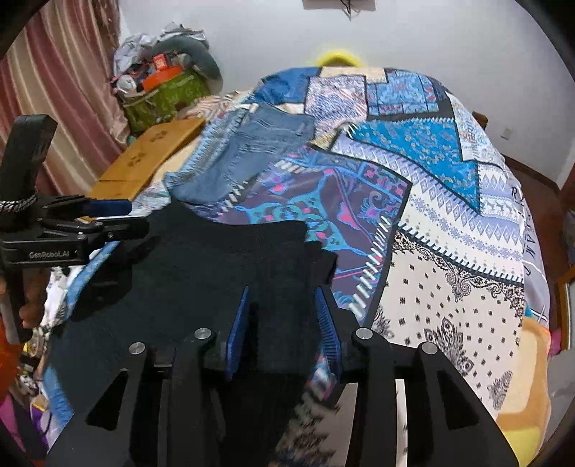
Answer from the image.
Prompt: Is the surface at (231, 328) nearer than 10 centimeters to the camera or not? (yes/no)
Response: yes

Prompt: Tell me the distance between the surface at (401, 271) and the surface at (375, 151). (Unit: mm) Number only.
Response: 180

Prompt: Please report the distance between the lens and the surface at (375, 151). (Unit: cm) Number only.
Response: 28

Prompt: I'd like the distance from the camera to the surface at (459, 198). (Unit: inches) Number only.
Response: 10

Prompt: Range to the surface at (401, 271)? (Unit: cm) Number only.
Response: 19

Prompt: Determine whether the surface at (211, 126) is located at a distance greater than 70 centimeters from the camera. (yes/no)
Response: no

